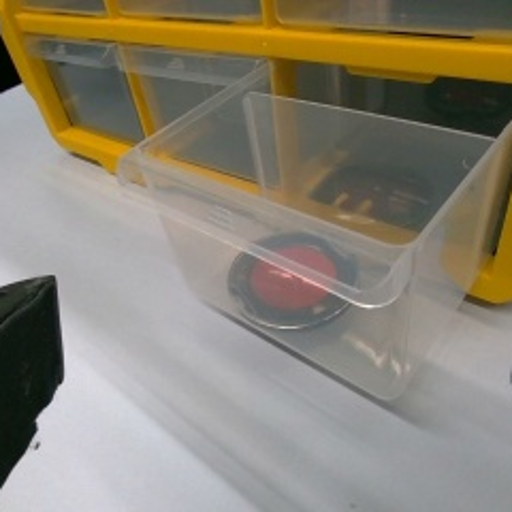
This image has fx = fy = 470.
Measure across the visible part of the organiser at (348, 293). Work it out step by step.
Actual size ~ 14.0 cm
Opposite edges: (198, 106), (481, 264)
Size in pixels = sqrt((481 - 198)**2 + (264 - 106)**2) = 324 px
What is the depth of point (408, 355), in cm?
16.8
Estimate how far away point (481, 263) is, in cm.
20.5
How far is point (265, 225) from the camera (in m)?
0.14
